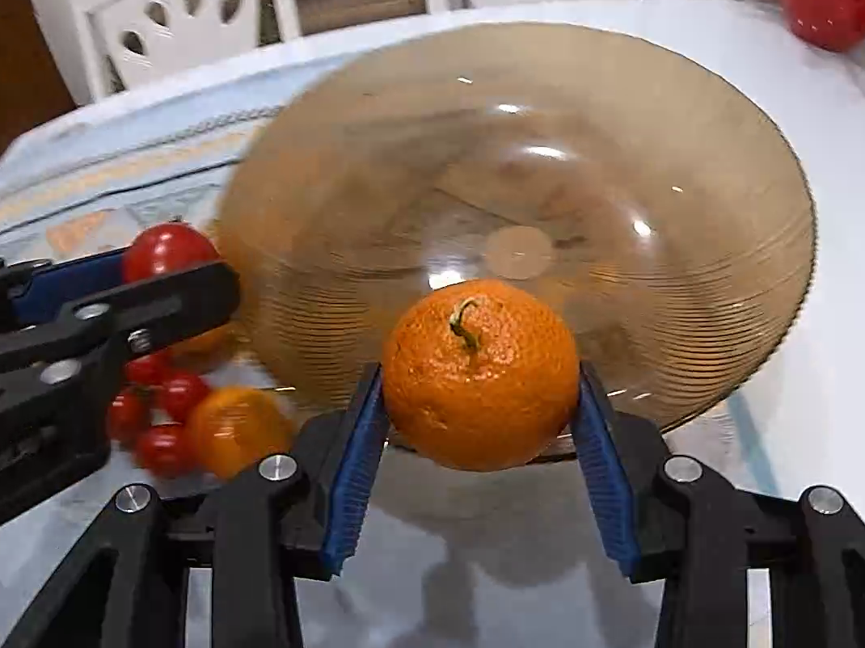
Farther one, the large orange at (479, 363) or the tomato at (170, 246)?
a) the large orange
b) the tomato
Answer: b
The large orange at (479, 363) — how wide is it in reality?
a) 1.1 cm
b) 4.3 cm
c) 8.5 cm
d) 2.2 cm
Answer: b
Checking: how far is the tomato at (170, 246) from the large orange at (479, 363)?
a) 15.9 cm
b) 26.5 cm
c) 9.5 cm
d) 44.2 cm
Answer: c
